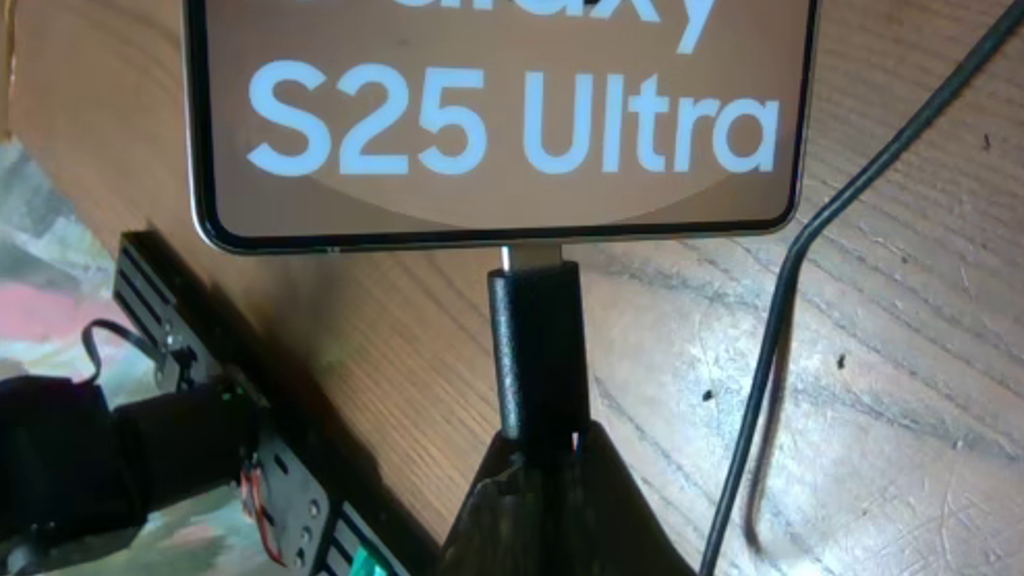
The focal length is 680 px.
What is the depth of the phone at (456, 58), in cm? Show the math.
Physical size ~ 7.3 cm
Edge pixels: (185, 58), (811, 58)
Size in the image = 811 - 185 = 626 px
Depth = focal length * physical size / size in the image = 680 * 7.3 / 626 = 7.9 cm
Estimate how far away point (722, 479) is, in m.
0.242
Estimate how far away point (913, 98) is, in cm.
19.9
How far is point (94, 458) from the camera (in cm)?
31.7
